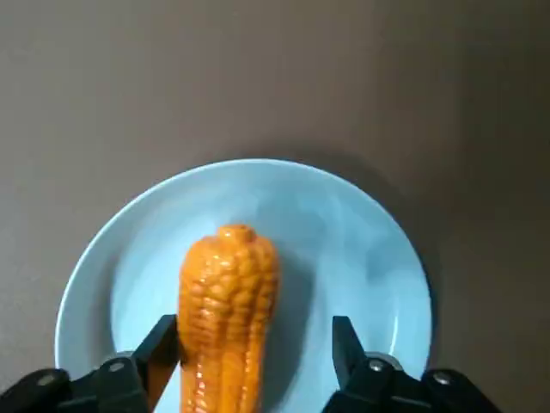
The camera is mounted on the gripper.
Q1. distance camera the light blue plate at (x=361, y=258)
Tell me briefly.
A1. Close to 0.181 m.

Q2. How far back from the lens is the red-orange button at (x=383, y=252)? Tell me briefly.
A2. I don't see the red-orange button anywhere in the frame.

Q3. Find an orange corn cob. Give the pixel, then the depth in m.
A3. (x=228, y=301), 0.134 m

